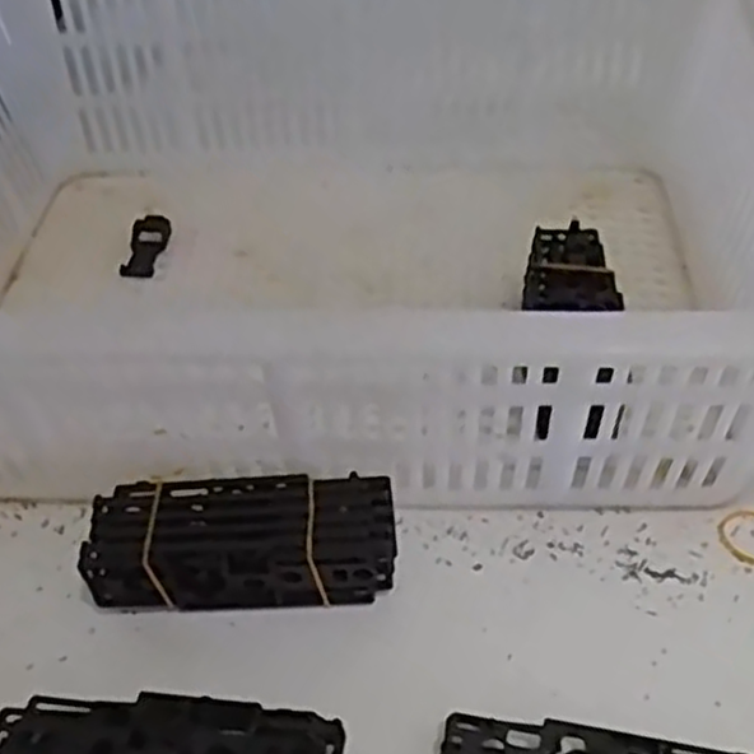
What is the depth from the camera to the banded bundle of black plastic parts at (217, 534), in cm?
40.7
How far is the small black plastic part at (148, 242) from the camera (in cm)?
57.5
